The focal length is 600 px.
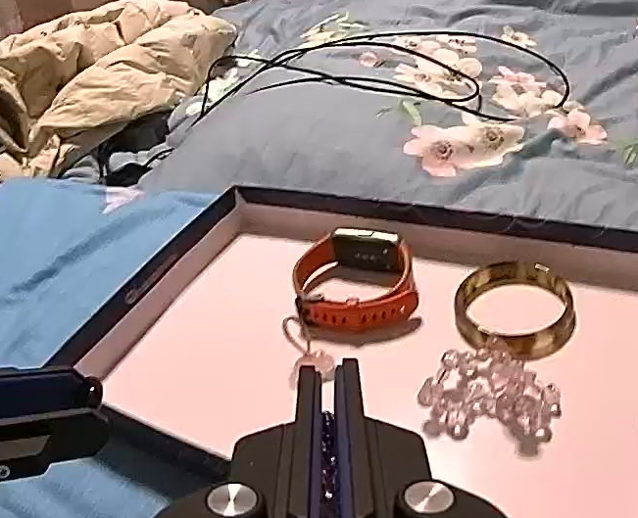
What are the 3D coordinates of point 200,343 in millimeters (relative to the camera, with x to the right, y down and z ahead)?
(-66, 47, 330)

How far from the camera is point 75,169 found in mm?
845

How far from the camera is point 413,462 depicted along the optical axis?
0.309 ft

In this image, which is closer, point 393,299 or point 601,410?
point 601,410

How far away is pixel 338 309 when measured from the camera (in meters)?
0.305

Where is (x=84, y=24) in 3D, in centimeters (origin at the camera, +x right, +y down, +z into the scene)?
(-42.1, -41.6, 96.2)

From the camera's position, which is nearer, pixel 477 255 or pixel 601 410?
pixel 601 410

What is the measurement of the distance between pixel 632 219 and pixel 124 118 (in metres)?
0.728

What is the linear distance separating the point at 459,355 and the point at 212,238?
0.616 feet

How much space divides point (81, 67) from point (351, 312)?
854 millimetres

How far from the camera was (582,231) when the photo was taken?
0.302 metres

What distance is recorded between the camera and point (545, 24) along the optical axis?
93.6cm

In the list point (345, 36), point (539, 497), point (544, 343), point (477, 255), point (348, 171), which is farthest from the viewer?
point (345, 36)

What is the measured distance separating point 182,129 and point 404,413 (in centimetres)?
71.1

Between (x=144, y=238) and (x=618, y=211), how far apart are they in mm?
399

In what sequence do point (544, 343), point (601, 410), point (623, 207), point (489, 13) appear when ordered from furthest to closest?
point (489, 13) > point (623, 207) > point (544, 343) > point (601, 410)

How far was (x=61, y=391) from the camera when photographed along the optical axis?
0.630 ft

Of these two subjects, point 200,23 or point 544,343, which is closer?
point 544,343

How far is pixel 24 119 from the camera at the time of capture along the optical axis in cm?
80.2

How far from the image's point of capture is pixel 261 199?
1.318 ft

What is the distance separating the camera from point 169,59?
967 millimetres

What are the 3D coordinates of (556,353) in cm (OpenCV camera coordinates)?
(11.4, 4.7, 27.3)

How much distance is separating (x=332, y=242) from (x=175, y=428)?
13.9 centimetres
